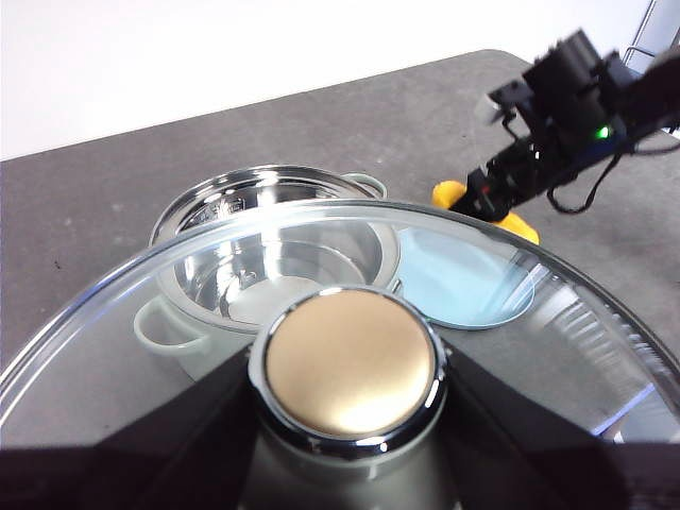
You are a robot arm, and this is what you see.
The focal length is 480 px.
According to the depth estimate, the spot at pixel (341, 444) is 9cm from the camera.
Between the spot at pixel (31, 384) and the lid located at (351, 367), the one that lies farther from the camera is the spot at pixel (31, 384).
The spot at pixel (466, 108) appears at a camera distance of 95cm.
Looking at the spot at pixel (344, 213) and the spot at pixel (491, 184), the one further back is the spot at pixel (491, 184).
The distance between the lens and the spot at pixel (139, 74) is 79cm.
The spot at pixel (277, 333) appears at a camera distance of 10cm.
